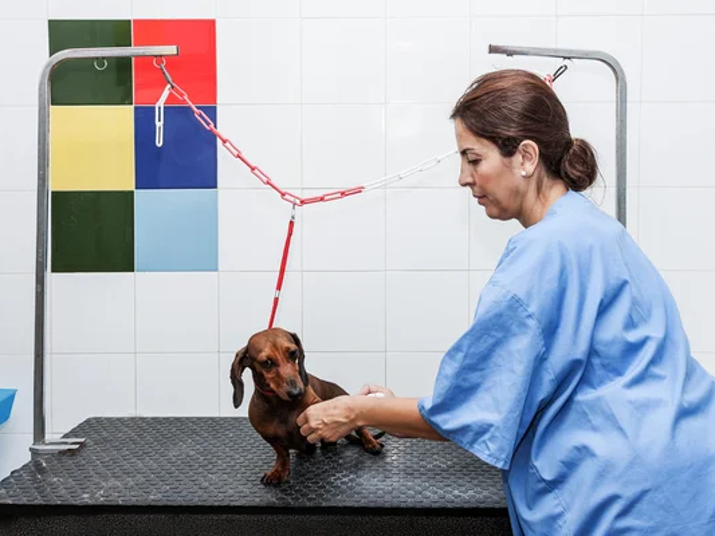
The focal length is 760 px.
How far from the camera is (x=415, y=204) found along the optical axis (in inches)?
90.8

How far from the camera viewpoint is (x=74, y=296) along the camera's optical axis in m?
2.36

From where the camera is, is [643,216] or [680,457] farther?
[643,216]

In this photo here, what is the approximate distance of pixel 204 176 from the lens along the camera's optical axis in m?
2.31

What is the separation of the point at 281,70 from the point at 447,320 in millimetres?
906

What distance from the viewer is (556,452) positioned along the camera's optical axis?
1143mm

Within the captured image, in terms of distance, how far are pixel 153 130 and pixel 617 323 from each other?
162cm

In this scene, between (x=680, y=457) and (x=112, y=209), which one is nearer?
(x=680, y=457)

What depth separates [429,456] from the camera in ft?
6.11

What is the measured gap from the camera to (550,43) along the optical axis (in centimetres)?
226

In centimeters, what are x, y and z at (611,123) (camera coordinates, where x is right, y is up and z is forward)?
(76, 43, 227)

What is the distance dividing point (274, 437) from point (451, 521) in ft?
1.38

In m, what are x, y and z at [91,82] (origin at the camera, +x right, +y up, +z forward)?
(-0.80, 0.56, 2.31)

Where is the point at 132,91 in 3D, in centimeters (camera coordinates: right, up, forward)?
(-67, 53, 230)

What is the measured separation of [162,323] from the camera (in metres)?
2.36

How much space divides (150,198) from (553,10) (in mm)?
1326

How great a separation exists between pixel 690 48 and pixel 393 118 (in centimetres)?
90

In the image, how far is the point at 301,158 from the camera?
2301mm

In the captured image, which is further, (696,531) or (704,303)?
(704,303)

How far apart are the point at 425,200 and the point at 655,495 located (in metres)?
1.34

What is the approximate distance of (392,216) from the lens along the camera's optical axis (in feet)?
7.58
